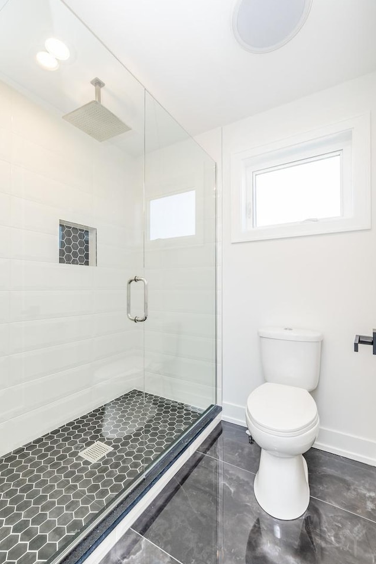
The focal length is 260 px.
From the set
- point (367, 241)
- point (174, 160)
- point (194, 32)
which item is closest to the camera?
point (194, 32)

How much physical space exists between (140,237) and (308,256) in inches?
46.1

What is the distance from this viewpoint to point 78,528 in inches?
41.2

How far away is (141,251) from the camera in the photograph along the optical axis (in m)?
1.85

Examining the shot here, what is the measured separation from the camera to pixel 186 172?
195 cm

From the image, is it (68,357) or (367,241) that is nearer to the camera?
(367,241)

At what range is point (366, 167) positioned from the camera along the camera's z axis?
5.10 feet

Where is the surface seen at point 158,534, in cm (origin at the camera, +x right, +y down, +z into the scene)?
(-12, 106, 110)

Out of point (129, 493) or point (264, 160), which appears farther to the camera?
point (264, 160)

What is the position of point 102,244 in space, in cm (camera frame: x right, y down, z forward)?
(-71, -31, 216)

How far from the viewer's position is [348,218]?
161 centimetres

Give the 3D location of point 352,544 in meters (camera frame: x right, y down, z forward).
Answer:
(0.67, 1.06, 1.06)

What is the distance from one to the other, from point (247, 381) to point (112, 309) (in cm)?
123

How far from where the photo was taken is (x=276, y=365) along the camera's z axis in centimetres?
166

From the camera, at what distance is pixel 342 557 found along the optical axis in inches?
39.9

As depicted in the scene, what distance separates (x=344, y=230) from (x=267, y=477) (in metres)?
1.44

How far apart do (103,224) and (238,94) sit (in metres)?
1.37

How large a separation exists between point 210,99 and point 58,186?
4.01 ft

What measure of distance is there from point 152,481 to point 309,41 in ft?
7.84

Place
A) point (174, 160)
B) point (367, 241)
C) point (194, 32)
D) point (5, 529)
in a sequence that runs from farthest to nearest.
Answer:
1. point (174, 160)
2. point (367, 241)
3. point (194, 32)
4. point (5, 529)

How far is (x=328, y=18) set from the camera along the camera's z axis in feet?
4.06

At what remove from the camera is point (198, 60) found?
147cm
